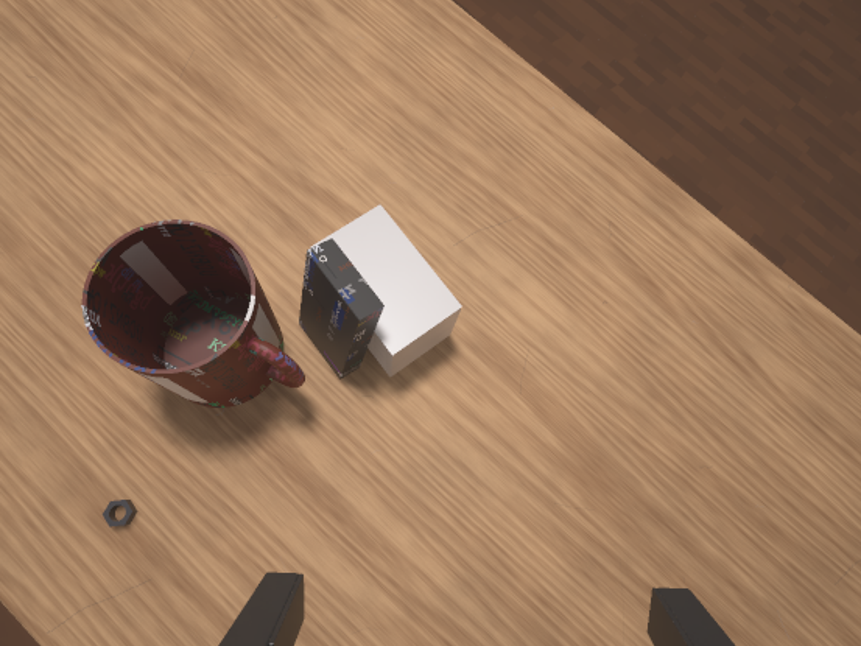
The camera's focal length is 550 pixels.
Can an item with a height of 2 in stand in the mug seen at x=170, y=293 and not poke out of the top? Yes.
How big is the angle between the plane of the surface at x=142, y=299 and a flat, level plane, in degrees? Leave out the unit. 89
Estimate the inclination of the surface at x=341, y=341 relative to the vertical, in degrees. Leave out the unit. 12
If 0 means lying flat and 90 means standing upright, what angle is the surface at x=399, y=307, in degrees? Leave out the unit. 0
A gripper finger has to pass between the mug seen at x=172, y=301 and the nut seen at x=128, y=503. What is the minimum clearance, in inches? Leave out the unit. 3
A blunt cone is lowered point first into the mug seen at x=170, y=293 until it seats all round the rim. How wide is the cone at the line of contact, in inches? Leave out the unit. 3
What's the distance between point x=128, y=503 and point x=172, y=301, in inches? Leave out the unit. 5
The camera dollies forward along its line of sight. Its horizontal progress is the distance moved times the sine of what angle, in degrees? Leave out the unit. 20
